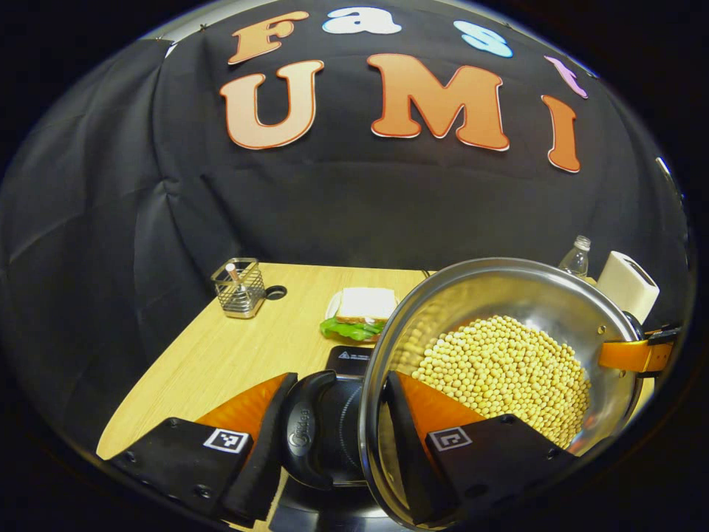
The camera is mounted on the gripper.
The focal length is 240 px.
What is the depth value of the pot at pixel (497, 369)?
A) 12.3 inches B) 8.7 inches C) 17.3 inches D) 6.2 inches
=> D) 6.2 inches
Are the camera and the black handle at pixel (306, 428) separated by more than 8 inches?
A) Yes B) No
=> B) No
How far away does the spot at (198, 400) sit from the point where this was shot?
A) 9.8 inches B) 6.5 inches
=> A) 9.8 inches
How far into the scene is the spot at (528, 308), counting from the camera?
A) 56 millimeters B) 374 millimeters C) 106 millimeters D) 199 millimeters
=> D) 199 millimeters
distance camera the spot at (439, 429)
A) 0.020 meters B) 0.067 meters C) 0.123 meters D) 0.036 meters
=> B) 0.067 meters
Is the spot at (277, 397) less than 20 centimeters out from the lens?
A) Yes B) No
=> A) Yes
